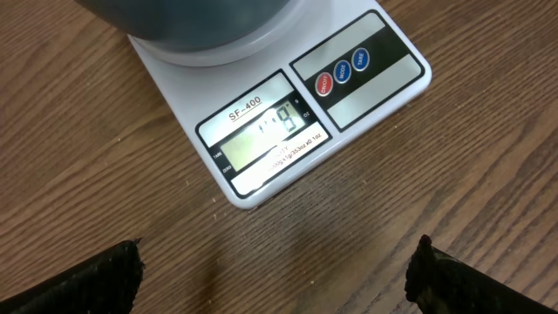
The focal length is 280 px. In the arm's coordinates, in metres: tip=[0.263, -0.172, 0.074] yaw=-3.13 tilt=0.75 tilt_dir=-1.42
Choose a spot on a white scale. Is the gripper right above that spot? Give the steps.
White scale: at (274, 108)
Where the gripper would land: (295, 249)
Gap right in the image: about -0.011 m
Gap up in the image: about 0.085 m
Image right, in the arm's axes = (cos(yaw), sin(yaw)) = (cos(-3.13), sin(-3.13)) = (-1.000, -0.012)
Image up, in the arm's axes = (-sin(yaw), cos(yaw)) = (0.012, -1.000)
Move = gap right * image right + gap up * image up = -0.011 * (-1.000, -0.012) + 0.085 * (0.012, -1.000) = (0.012, -0.085) m
Target = tip + move = (0.263, -0.172) + (0.012, -0.085) = (0.275, -0.257) m
Distance to move = sqrt(0.012^2 + (-0.085)^2) = 0.086 m
Lined up (within 0.02 m)? 0.086 >= 0.02, so no
